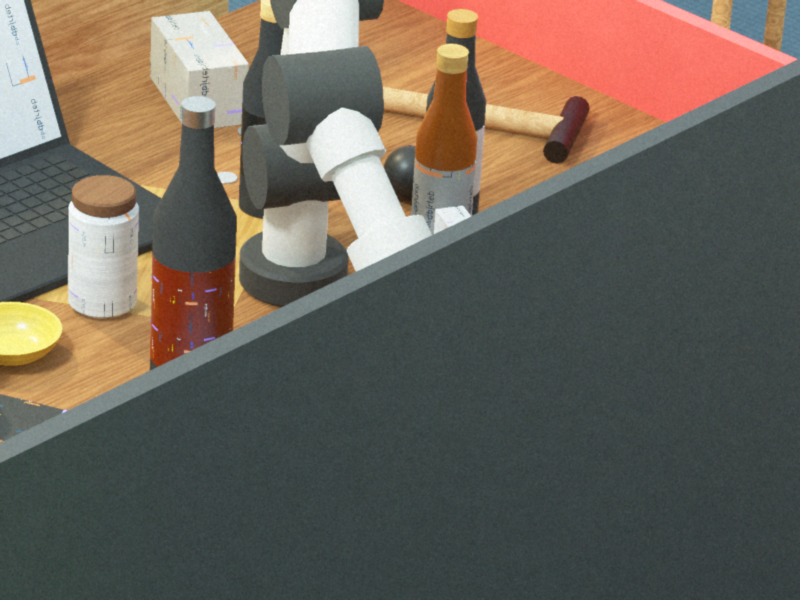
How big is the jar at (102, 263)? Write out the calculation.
Actual span ≈ 13.7 cm
Endpoints: (102, 318), (104, 175)
Apparent span = √((104 − 102)² + (318 − 175)²) = 143 px
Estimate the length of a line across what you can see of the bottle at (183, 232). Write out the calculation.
Actual span ≈ 7.5 cm
Endpoints: (153, 232), (236, 234)
Apparent span = √((236 − 153)² + (234 − 232)²) = 83 px
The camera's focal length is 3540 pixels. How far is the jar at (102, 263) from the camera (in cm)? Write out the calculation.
Distance from the camera = focal length × actual span / apparent span = 3540 × 13.7 / 143 = 339.1 cm
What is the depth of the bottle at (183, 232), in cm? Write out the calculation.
Distance from the camera = focal length × actual span / apparent span = 3540 × 7.5 / 83 = 319.9 cm
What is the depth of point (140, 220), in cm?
354.9
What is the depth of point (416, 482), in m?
2.96
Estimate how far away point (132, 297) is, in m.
3.40
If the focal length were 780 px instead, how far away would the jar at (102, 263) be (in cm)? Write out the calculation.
Distance from the camera = focal length × actual span / apparent span = 780 × 13.7 / 143 = 74.7 cm
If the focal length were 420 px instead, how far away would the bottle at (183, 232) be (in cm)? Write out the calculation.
Distance from the camera = focal length × actual span / apparent span = 420 × 7.5 / 83 = 38.0 cm
